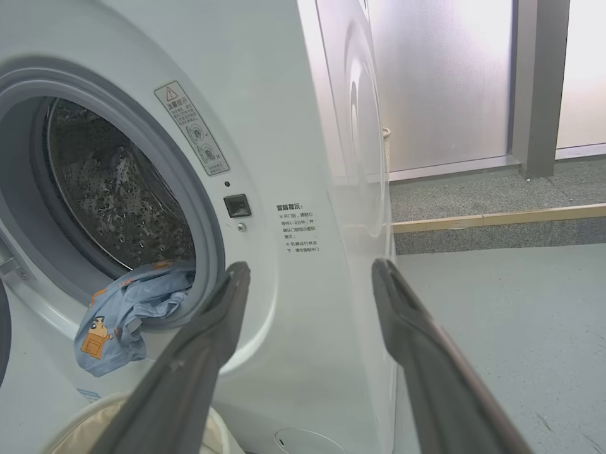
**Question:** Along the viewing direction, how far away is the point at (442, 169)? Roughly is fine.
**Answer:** Depth: 118 centimetres.

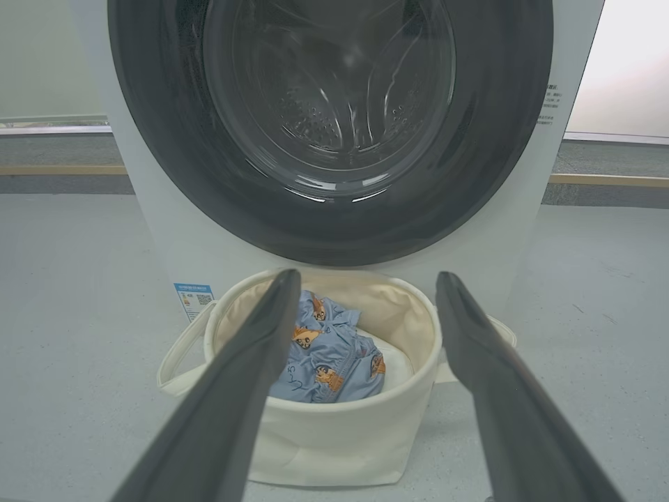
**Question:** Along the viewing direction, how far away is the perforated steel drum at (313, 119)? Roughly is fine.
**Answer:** Depth: 49 centimetres.

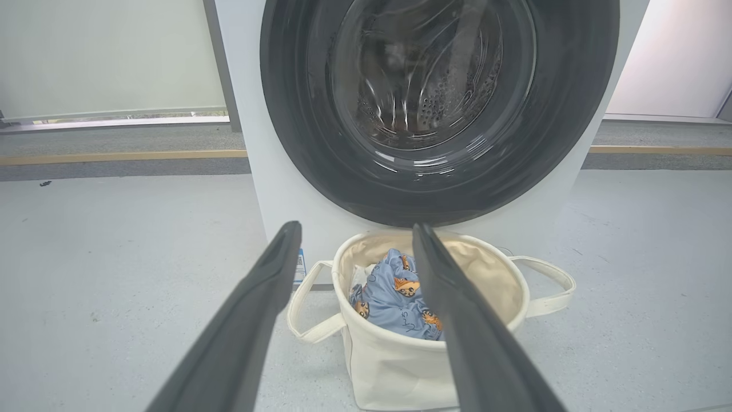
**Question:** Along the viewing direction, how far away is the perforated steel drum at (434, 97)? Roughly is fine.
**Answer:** Depth: 48 centimetres.

